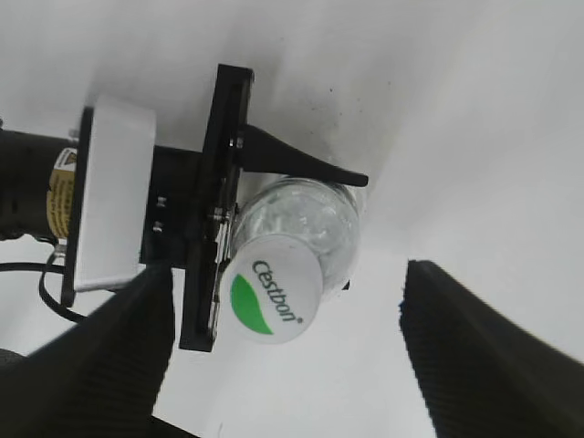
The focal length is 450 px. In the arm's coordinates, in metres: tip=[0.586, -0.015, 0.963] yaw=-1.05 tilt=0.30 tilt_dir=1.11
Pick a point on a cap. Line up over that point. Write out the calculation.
Cap: pixel (270, 288)
Going straight down, the gripper lands at: (296, 277)
Error right in the image ≈ -0.008 m
Error up in the image ≈ -0.004 m
Image right, in the arm's axes = (cos(yaw), sin(yaw)) = (cos(-1.05), sin(-1.05)) = (0.498, -0.867)
Image up, in the arm's axes = (-sin(yaw), cos(yaw)) = (0.867, 0.498)
Move = error right × image right + error up × image up = -0.008 × (0.498, -0.867) + (-0.004) × (0.867, 0.498) = (-0.007, 0.005) m
New position = tip + move = (0.586, -0.015) + (-0.007, 0.005) = (0.579, -0.010) m
Length of the move = √((-0.007)² + 0.005²) = 0.009 m
Lined up already (within 0.02 m)? 0.009 < 0.02, so yes
